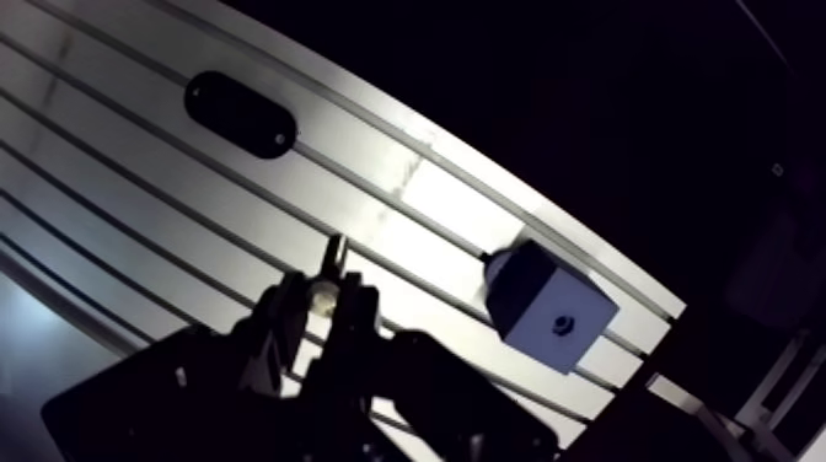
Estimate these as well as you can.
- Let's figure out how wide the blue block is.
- 3.1 in
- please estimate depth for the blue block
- 14.0 in
